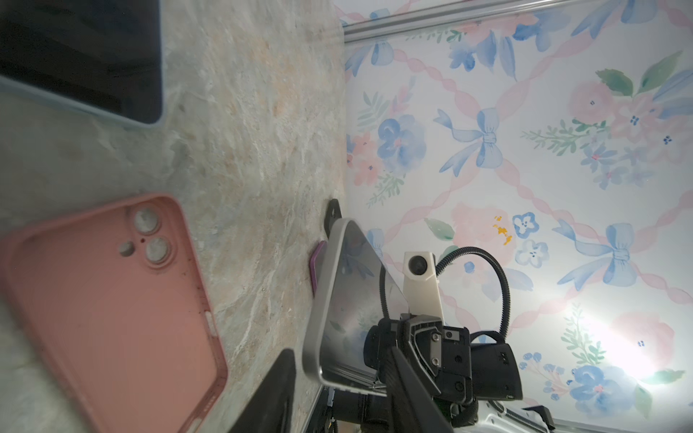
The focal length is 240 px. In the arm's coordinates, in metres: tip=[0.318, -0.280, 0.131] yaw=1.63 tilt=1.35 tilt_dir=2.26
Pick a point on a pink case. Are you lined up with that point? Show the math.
Pink case: pixel (114, 316)
Spot straight below the gripper: (327, 361)
Offset right in the picture ~ -0.001 m
Offset up in the picture ~ 0.010 m
Picture right, in the arm's axes = (cos(yaw), sin(yaw)) = (cos(1.63), sin(1.63)) = (-0.059, 0.998)
Picture up, in the arm's axes = (-sin(yaw), cos(yaw)) = (-0.998, -0.059)
Move = offset right * picture right + offset up * picture up = -0.001 * (-0.059, 0.998) + 0.010 * (-0.998, -0.059) = (-0.010, -0.002) m
Goal = tip + move = (0.318, -0.280) + (-0.010, -0.002) = (0.308, -0.282) m
Length of the move = sqrt((-0.010)**2 + (-0.002)**2) = 0.010 m
Lined up (within 0.02 m)? 0.010 < 0.02, so yes
